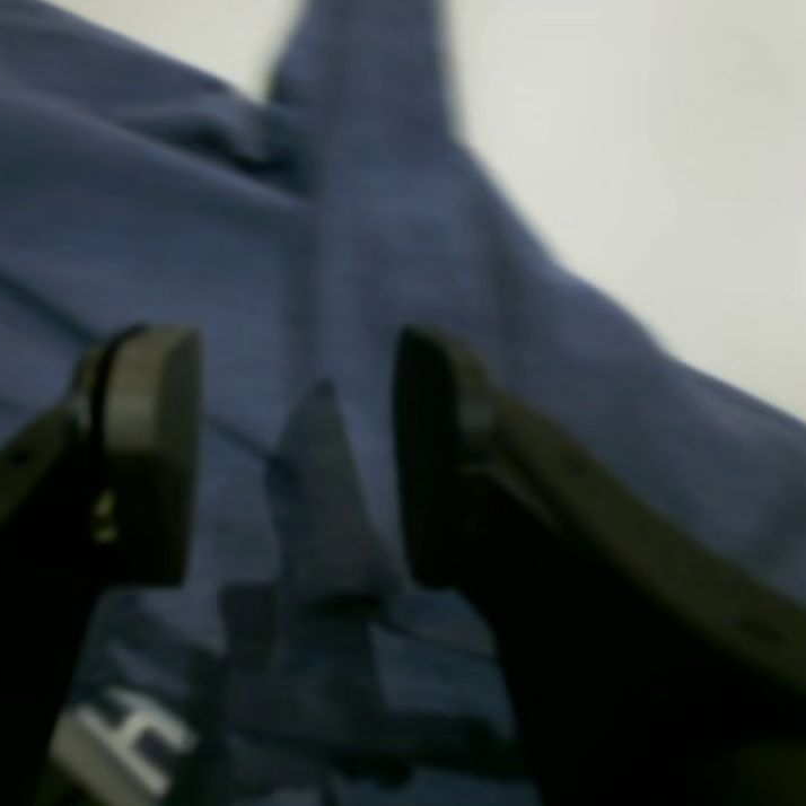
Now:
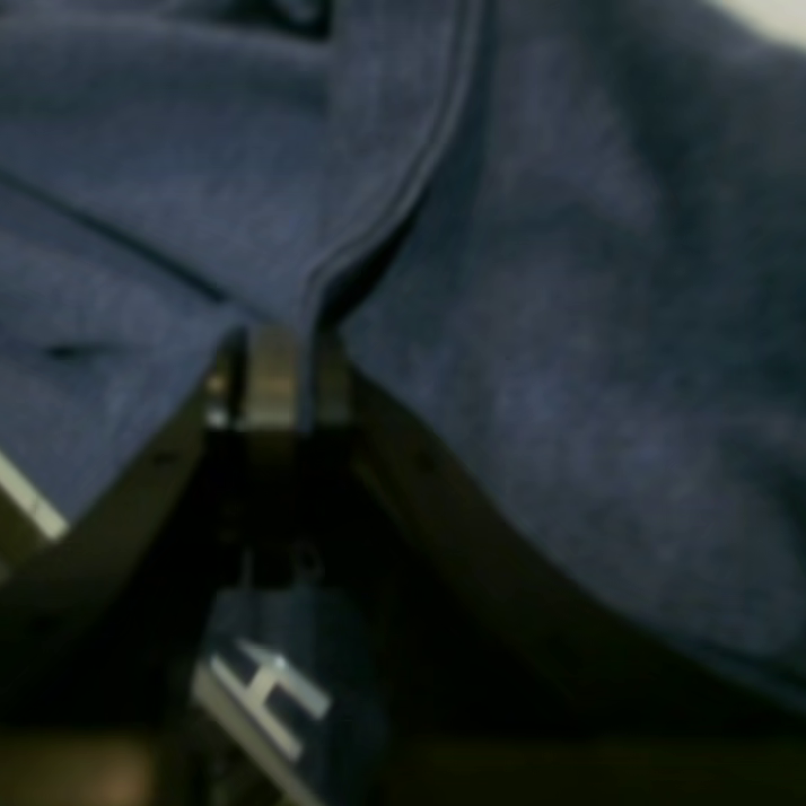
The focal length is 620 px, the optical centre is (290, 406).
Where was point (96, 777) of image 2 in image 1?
on the gripper
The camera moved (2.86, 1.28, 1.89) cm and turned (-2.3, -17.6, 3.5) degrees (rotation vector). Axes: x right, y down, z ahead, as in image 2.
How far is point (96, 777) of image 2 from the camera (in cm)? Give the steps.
Same point in image 1: it moves with the camera, so can't triangulate
Estimated depth ≈ 4.2 cm
